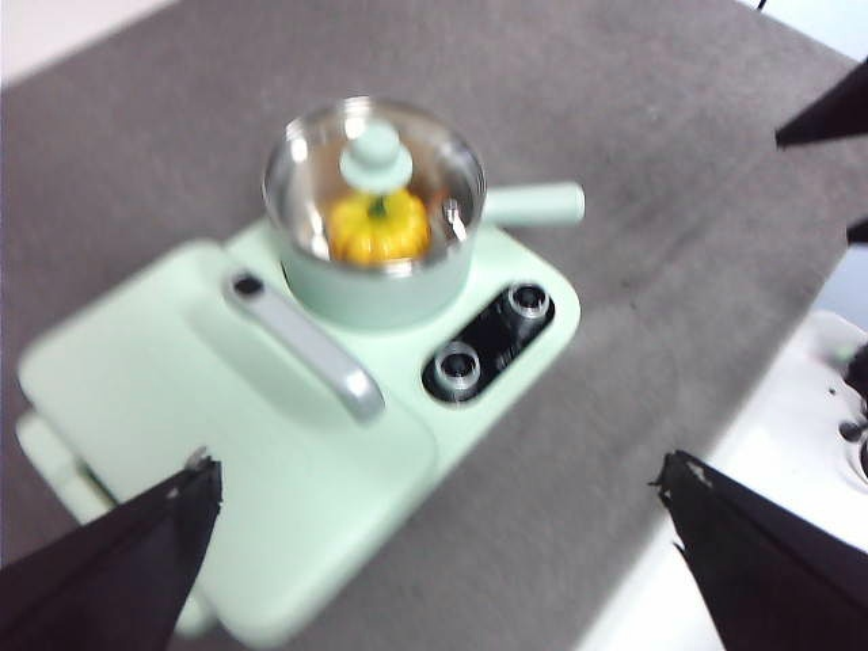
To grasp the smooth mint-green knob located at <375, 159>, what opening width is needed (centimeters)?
4.2 centimeters
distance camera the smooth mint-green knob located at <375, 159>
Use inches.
15.9 inches
